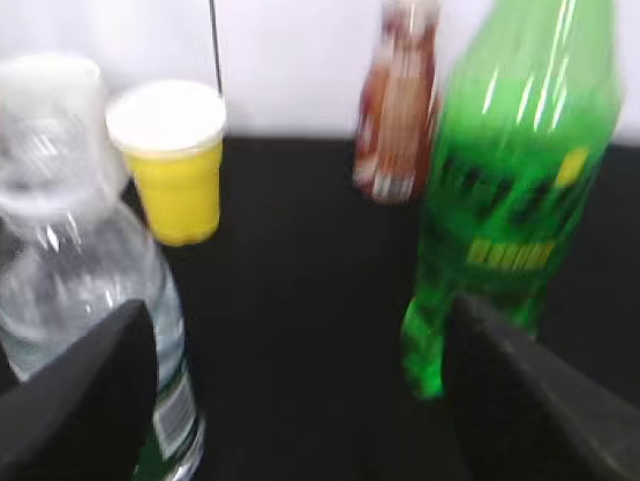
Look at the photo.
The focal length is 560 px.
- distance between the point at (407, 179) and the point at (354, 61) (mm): 133
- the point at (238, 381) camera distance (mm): 335
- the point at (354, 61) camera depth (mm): 515
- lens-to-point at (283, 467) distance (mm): 295
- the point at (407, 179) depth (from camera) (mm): 459
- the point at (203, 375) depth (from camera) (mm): 337
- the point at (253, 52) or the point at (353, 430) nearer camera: point at (353, 430)
